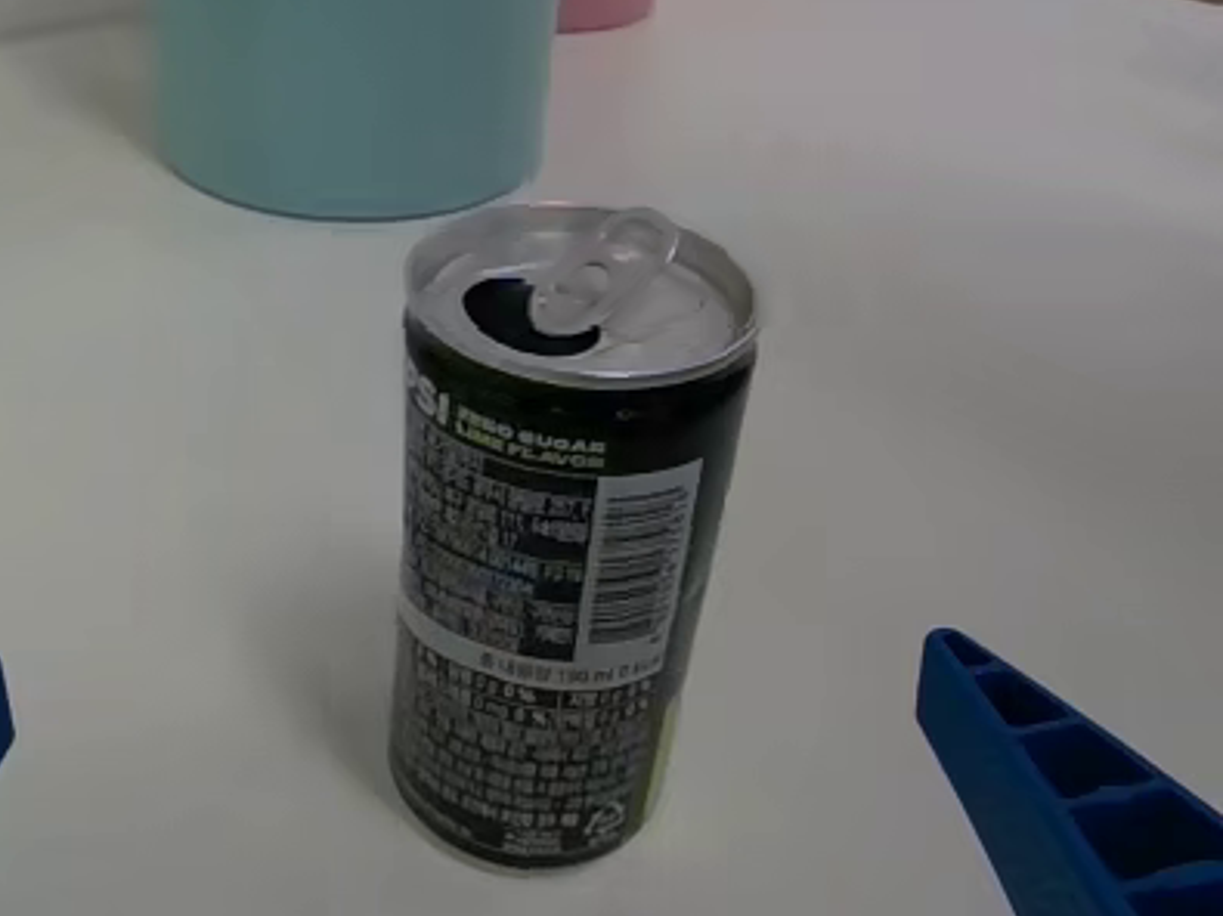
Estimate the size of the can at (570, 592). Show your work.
Actual span ≈ 11.2 cm
Opposite edges: (561, 866), (584, 208)
Apparent span = √((584 − 561)² + (866 − 208)²) = 658 px
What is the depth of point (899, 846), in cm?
21.5
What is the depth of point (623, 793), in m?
0.205
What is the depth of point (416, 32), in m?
0.395
